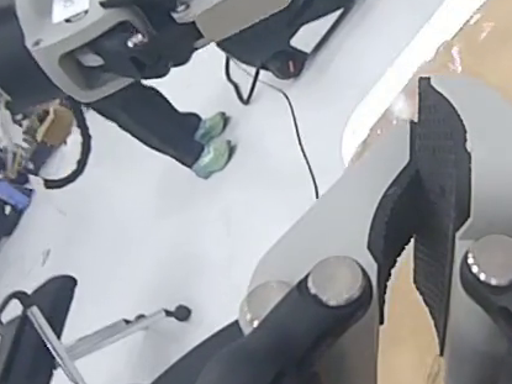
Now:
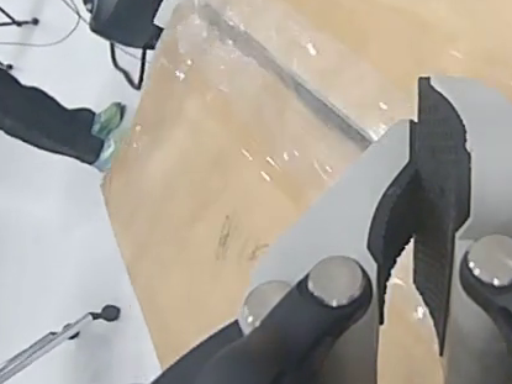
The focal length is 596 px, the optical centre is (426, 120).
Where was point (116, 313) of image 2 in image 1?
[187, 314]
